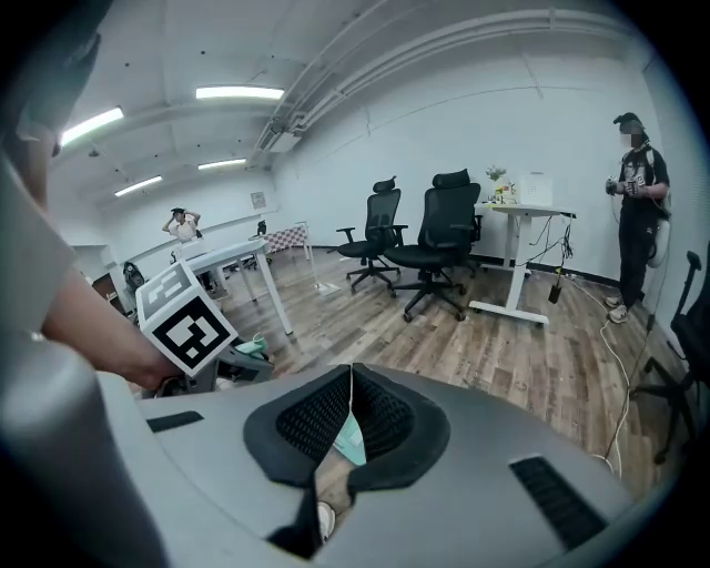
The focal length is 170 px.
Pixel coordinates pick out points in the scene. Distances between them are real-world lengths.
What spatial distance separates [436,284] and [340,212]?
2.853 metres

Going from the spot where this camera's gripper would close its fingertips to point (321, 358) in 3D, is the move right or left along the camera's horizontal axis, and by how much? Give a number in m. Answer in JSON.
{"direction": "left", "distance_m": 0.187}

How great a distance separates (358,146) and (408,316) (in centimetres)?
301.7

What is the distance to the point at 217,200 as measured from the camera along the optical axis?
12.903 ft

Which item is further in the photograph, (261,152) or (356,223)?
(261,152)

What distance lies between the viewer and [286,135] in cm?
289.1

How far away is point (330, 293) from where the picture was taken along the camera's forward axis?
1846mm

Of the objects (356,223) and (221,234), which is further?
(221,234)

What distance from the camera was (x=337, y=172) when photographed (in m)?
3.098

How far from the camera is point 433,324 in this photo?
3.565 ft

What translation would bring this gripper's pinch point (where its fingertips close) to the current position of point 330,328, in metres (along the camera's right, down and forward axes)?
(-0.163, 0.317, 1.160)

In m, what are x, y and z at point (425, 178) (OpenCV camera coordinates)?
(1.040, -1.464, 2.030)

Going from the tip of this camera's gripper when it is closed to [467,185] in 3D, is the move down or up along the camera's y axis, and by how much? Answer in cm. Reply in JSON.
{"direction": "up", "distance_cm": 84.9}

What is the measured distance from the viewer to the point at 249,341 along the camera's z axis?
127.1cm

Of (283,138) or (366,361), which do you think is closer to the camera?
(366,361)

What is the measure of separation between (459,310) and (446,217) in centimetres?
75.9

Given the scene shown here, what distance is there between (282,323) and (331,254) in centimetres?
255.4

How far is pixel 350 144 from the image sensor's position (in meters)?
2.622

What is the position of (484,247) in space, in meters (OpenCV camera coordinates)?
(1.727, -0.438, 1.826)

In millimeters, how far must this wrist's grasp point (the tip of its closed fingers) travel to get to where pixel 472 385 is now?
900

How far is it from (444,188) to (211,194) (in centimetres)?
584.6

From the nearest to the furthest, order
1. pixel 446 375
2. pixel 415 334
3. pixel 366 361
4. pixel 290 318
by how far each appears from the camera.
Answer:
pixel 446 375 < pixel 366 361 < pixel 415 334 < pixel 290 318

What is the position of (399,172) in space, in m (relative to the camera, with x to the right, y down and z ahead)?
(0.739, -1.677, 2.251)

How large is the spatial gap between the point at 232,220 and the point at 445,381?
6057 mm

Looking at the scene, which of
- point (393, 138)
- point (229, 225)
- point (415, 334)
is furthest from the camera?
point (229, 225)

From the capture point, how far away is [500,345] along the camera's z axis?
0.764 m

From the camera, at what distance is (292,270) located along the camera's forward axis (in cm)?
304.3
